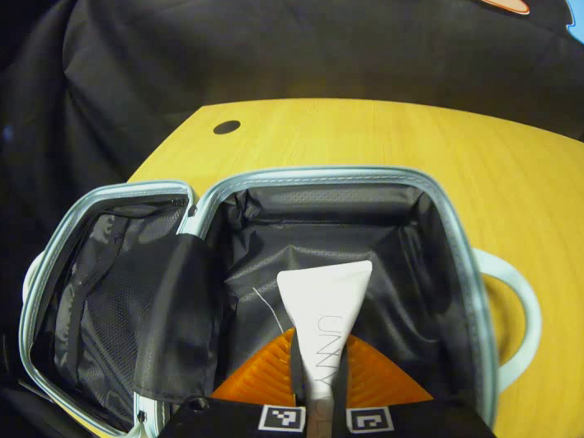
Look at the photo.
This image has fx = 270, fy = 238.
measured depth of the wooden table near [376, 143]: 39.5 cm
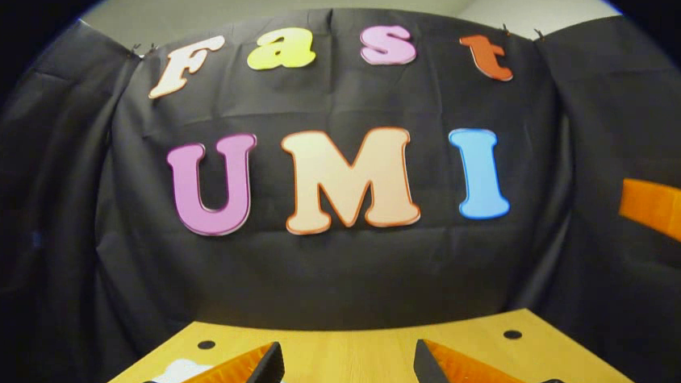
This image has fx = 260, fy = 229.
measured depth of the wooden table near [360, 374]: 36.2 cm
